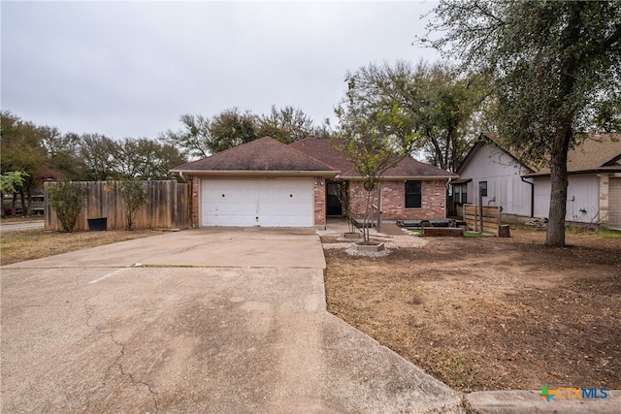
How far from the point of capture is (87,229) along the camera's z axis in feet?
38.2

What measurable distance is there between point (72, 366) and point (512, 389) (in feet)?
11.2

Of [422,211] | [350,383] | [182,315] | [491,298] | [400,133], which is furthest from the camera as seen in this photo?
[422,211]

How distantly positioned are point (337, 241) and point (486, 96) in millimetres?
5934

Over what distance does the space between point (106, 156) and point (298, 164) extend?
24677 millimetres

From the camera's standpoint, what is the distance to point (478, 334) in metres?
2.98

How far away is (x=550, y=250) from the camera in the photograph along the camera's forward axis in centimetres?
775

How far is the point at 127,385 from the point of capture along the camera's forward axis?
2.22 metres

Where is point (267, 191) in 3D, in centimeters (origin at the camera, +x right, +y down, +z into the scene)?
(-177, -64, 1231)

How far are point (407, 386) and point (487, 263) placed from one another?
507 cm

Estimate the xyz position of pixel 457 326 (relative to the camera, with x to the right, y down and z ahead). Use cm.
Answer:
(155, 126, 317)

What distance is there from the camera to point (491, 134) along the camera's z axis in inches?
590

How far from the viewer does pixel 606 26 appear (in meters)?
5.54

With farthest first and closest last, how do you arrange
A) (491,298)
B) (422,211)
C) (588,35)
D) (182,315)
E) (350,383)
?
1. (422,211)
2. (588,35)
3. (491,298)
4. (182,315)
5. (350,383)

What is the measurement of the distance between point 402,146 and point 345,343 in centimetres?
530

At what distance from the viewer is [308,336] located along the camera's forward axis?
2934mm

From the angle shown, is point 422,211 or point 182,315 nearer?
point 182,315

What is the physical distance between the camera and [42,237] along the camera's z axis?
10.1m

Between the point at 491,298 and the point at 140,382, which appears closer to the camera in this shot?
the point at 140,382

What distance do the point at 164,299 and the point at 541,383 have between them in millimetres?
3978

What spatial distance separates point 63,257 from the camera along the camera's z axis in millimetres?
6422

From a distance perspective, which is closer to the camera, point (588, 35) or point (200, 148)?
point (588, 35)

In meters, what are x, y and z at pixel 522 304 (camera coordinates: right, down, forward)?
(2.68, 1.24, 3.79)
